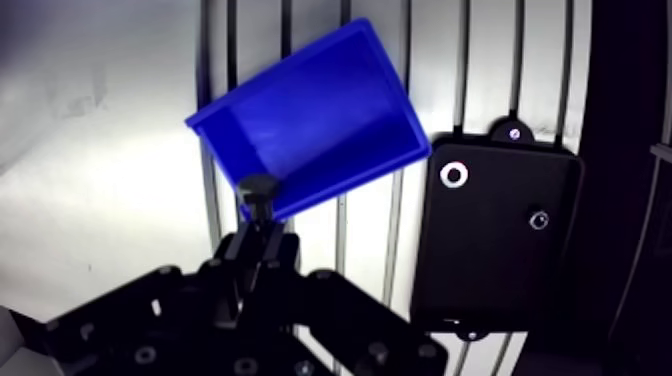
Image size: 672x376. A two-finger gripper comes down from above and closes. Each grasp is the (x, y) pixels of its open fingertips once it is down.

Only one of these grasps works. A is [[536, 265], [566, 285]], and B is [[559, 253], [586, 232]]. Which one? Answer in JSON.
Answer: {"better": "A", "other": "finger_hits_object"}

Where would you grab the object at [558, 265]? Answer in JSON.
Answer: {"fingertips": [[548, 243], [571, 242]]}

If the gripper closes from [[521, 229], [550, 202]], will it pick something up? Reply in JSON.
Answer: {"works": true}

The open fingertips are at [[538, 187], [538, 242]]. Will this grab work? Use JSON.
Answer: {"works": true}

